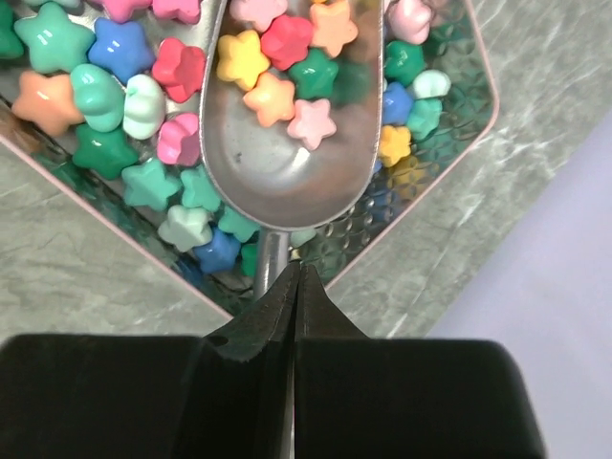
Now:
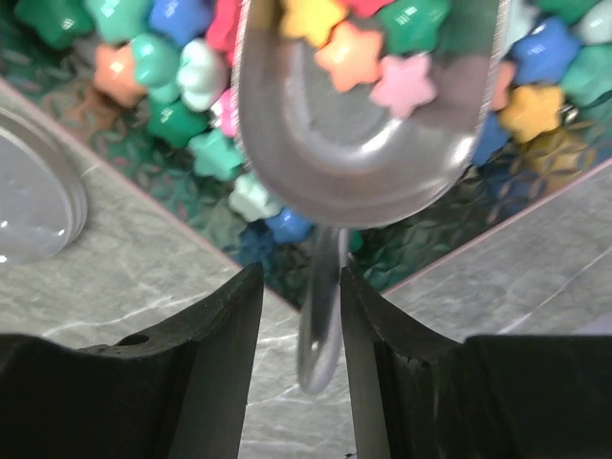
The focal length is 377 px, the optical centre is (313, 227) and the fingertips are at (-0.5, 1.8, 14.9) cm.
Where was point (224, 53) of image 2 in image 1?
[167, 88]
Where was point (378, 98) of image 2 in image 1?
[294, 132]
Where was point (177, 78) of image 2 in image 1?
[125, 106]
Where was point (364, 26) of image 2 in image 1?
[281, 76]
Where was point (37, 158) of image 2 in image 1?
out of view
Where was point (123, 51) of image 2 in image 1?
[57, 79]
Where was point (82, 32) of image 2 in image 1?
[10, 57]
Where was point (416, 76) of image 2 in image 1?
[324, 113]
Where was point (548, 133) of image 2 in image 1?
[404, 158]
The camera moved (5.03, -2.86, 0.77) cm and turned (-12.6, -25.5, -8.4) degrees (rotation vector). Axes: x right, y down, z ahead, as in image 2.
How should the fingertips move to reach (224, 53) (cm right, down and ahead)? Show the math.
Same point in image 1: (167, 88)
Lens distortion: small
Without the rotation = (167, 88) rotated by (12.6, 25.5, 8.4) degrees = (364, -14)
Disparity in x = 364 - 224 = 140 px
Pixels from centre = 364 - 313 = 51 px
Depth = (focal length × move right - pixels from centre × move ahead) / disparity = (377 × 5.03 - 51 × 0.77) / 140 = (1896.31 - 39.27) / 140 = 1857.04 / 140 = 13.3 cm
Right of the camera = (x - centre x) × depth / focal length = (224 - 313) × 13.3 / 377 = -3.1 cm
Down from the camera = (y - centre y) × depth / focal length = (53 - 227) × 13.3 / 377 = -6.1 cm
From the fingertips = (right, down, depth) - fingertips = (-3.1, -6.1, 13.3) - (-0.5, 1.8, 14.9) = (-2.6, -7.9, -1.6) cm
Would the fingertips close on that exact spot? no
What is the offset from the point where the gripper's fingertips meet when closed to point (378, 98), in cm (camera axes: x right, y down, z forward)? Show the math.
Same point in image 1: (294, 132)
Lens distortion: small
Without the rotation = (294, 132) rotated by (12.6, 25.5, 8.4) degrees = (501, 33)
Disparity in x = 501 - 378 = 123 px
Pixels from centre = 501 - 313 = 188 px
Depth = (focal length × move right - pixels from centre × move ahead) / disparity = (377 × 5.03 - 188 × 0.77) / 123 = (1896.31 - 144.76) / 123 = 1751.55 / 123 = 14.2 cm
Right of the camera = (x - centre x) × depth / focal length = (378 - 313) × 14.2 / 377 = 2.4 cm
Down from the camera = (y - centre y) × depth / focal length = (98 - 227) × 14.2 / 377 = -4.9 cm
From the fingertips = (right, down, depth) - fingertips = (2.4, -4.9, 14.2) - (-0.5, 1.8, 14.9) = (2.9, -6.7, -0.7) cm
Would the fingertips close on that exact spot? no
